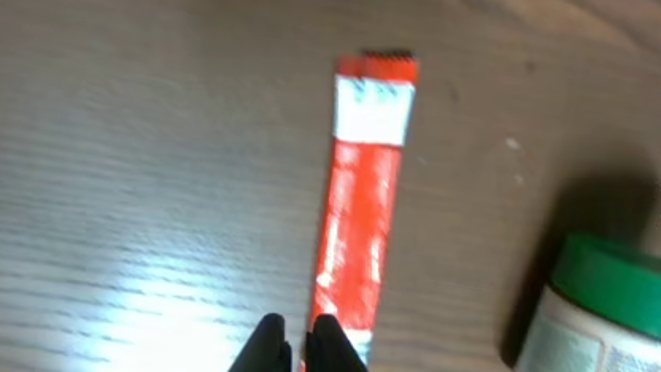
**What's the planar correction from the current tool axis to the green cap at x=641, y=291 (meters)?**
Go 0.138 metres right and 0.063 metres down.

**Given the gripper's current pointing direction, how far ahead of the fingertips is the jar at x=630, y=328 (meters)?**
That'd be 0.082 metres.

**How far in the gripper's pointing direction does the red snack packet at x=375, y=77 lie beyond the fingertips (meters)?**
It's 0.138 metres.

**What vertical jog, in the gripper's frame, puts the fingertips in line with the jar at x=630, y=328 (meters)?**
Move 0.077 metres down.

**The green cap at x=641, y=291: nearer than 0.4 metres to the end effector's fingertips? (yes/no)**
Yes.

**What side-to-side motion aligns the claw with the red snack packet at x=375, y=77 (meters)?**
Maybe 0.035 metres right.

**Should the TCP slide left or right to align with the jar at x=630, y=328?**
I'm going with right.

